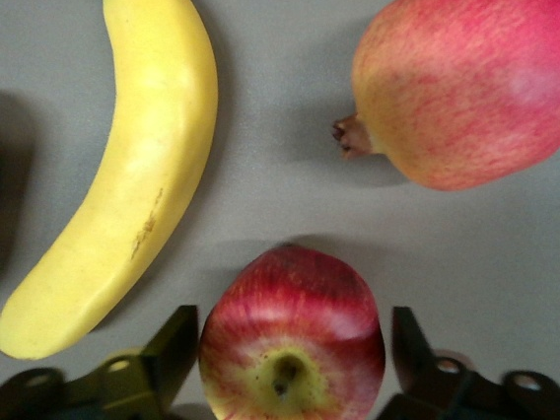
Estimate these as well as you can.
Query: Current distance from fingertips to the banana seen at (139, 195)?
Result: 0.085 meters
Query: How far away is the apple seen at (292, 340) from the hand's fingertips?
Result: 0.043 meters
